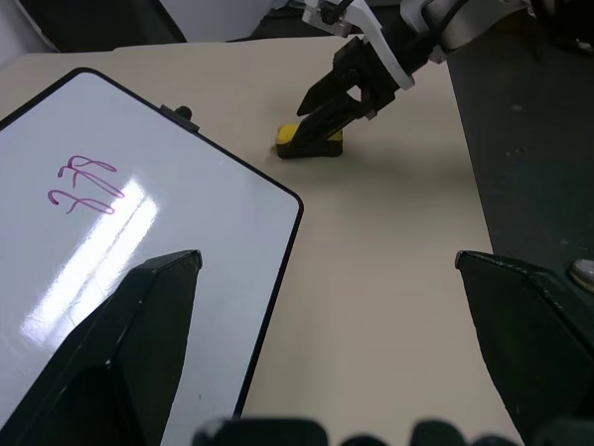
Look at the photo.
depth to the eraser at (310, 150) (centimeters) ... 38.6
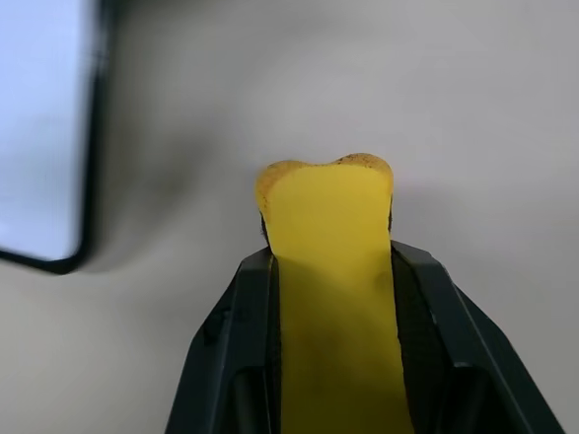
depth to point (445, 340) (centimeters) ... 6.3
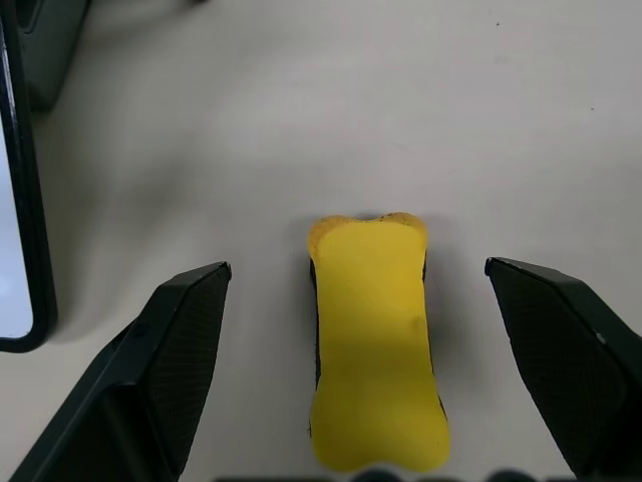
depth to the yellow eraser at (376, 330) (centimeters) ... 10.4
